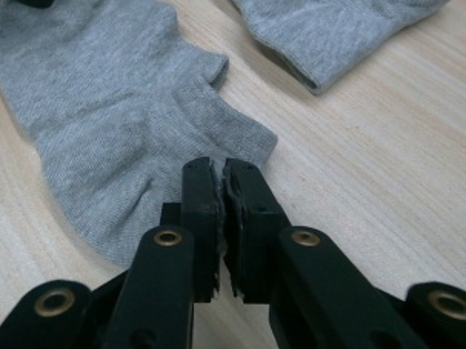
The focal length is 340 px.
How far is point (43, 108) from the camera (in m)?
0.120
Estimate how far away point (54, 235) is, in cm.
11.5
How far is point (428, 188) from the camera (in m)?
0.114
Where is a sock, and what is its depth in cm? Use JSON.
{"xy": [122, 114], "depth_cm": 11.2}
